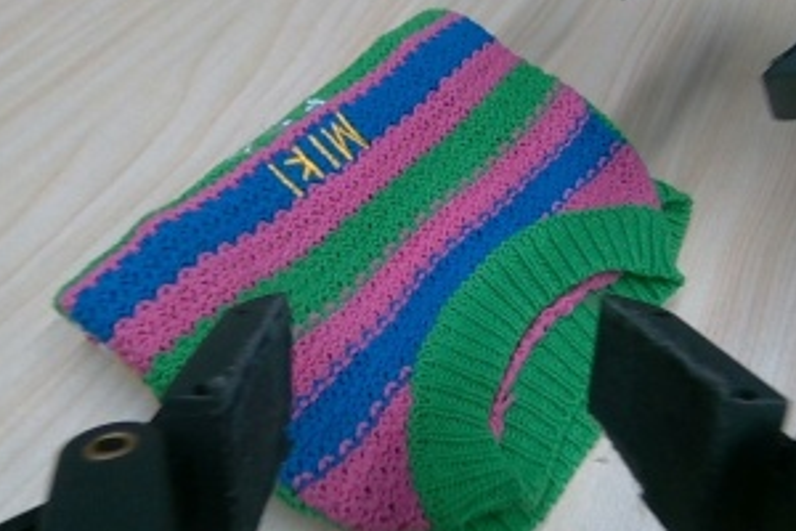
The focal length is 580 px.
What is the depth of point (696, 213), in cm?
20.4
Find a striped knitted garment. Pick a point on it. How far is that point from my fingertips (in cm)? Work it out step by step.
Where the fingertips would meet: pixel (442, 338), depth ≈ 11.4 cm
Striped knitted garment: pixel (444, 203), depth ≈ 17.9 cm
Forward = object depth − fingertip depth = 17.9 − 11.4 = 6.5 cm
Right of the fingertips ≈ 0.6 cm
Down from the fingertips ≈ -3.8 cm
Straight-line distance = √(forward² + right² + down²) = √(6.5² + 0.6² + (-3.8)²) = 7.6 cm
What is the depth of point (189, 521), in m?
0.072
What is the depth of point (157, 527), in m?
0.055
